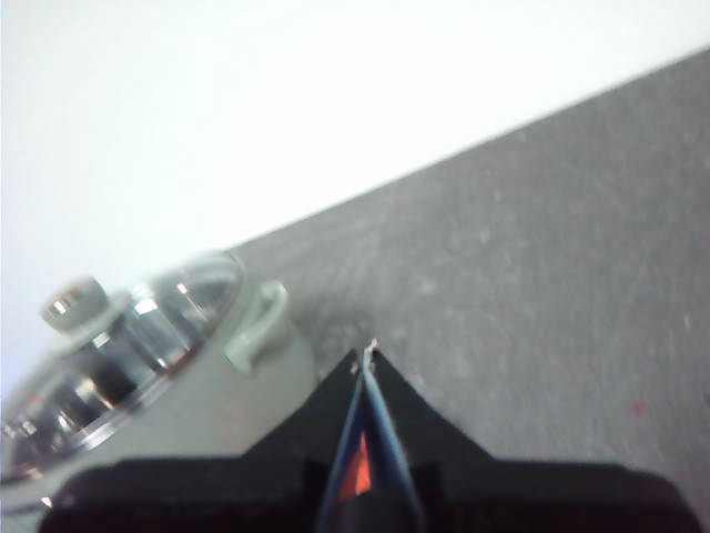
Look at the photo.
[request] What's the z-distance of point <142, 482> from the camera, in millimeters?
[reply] 54 mm.
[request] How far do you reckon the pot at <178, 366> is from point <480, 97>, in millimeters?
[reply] 597 mm.
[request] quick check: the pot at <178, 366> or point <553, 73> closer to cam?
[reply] The pot at <178, 366>.
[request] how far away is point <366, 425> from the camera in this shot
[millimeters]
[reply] 112 mm.
